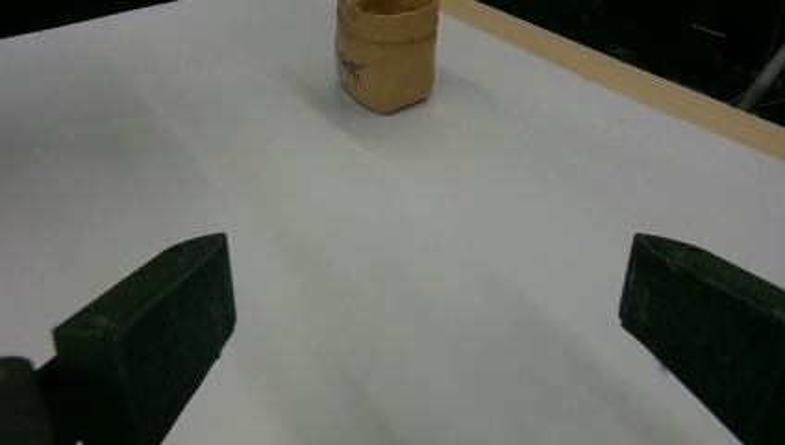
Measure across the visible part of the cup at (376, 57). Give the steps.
Actual size ≈ 7.6 cm
Opposite edges: (336, 57), (434, 57)
Size in the image = 434 - 336 = 98 px
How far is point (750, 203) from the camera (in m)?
0.255
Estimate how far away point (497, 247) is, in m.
0.229
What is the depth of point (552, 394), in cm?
17.5
